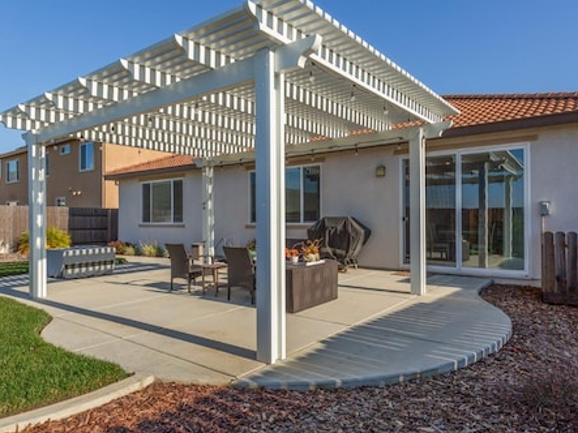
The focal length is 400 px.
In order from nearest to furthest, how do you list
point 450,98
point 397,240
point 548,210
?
point 548,210 → point 397,240 → point 450,98

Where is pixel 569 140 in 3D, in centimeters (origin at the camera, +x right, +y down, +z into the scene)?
(515, -141, 754)

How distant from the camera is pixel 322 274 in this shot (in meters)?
6.26

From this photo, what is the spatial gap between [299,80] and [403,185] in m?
4.75

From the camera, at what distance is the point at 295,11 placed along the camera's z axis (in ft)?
12.1

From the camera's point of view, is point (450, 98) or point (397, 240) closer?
point (397, 240)

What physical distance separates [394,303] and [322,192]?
4.91 metres

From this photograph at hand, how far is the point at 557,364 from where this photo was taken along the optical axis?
3131 millimetres

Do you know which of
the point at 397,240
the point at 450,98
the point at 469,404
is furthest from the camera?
the point at 450,98

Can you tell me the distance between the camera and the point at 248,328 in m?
5.01

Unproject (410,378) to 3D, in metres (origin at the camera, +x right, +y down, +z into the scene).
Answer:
(1.06, 1.42, 3.54)

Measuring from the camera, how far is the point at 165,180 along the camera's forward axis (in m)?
14.7

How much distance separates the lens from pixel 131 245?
15.8 meters

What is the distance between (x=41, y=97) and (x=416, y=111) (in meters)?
5.84

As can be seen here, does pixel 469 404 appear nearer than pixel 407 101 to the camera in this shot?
Yes

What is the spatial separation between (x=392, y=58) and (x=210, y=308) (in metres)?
4.35

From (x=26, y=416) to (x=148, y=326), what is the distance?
236 cm

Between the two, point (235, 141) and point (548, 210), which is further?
point (235, 141)

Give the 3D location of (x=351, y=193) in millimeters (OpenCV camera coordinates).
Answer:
(1579, -586, 10221)

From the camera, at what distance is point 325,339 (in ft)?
14.9

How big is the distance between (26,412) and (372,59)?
15.9 ft

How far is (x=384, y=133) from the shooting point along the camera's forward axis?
801 centimetres

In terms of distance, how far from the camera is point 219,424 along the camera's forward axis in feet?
8.96
